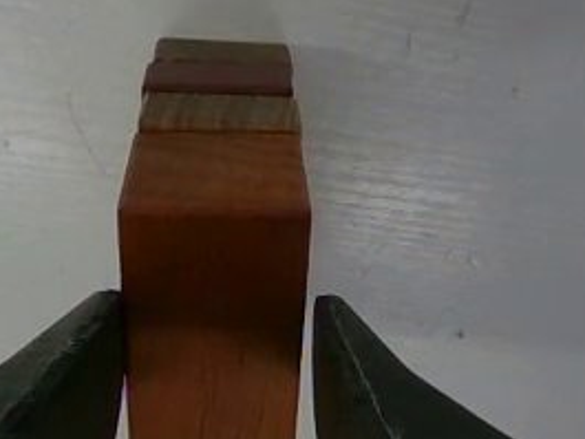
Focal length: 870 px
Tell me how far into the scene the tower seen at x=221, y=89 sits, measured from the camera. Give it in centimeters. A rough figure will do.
17
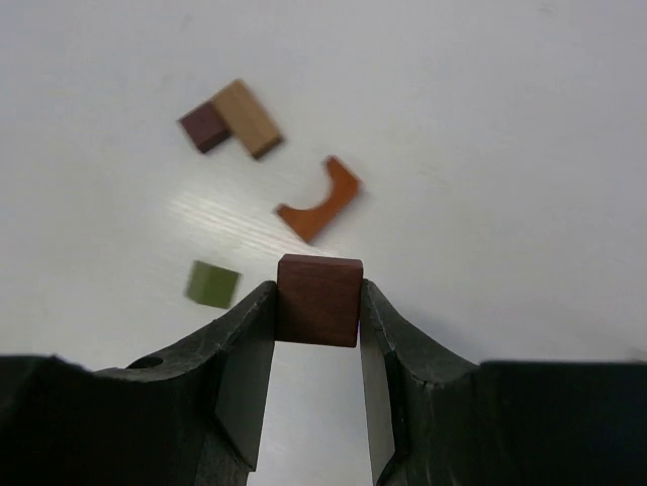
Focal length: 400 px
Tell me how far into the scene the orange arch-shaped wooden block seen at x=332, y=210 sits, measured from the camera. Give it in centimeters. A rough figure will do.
28
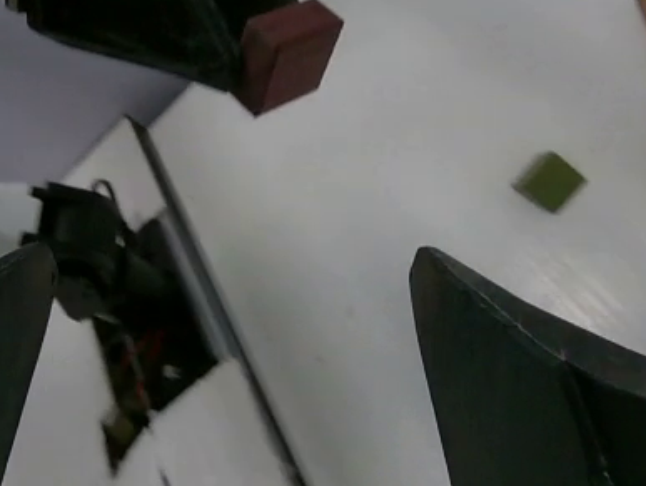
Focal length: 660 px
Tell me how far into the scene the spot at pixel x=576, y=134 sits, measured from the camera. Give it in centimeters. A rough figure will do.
44
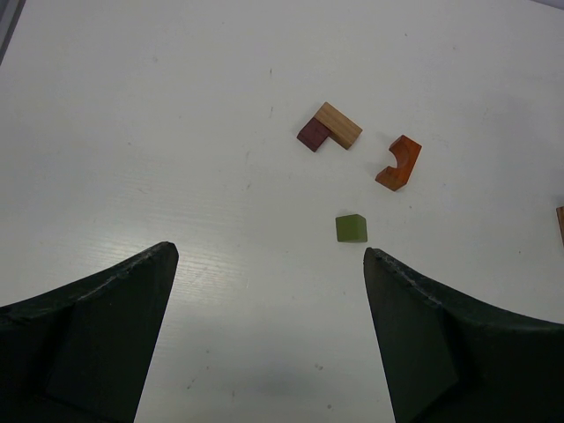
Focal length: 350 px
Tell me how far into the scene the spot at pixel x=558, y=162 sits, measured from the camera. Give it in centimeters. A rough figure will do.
51
